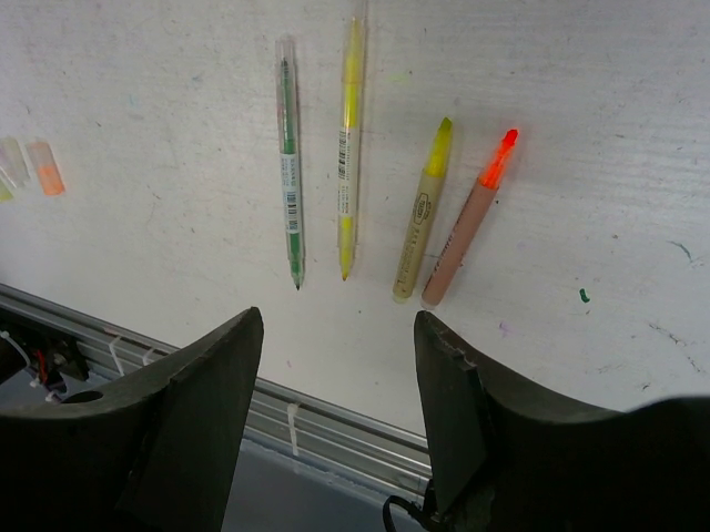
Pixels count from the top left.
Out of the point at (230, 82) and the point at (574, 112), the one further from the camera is the point at (230, 82).
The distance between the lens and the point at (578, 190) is 19 centimeters.
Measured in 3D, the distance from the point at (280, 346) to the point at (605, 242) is 23 centimeters.
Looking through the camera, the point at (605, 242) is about 20 centimeters away.
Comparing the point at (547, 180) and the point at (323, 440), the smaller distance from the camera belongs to the point at (547, 180).
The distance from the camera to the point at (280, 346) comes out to 33 centimeters.
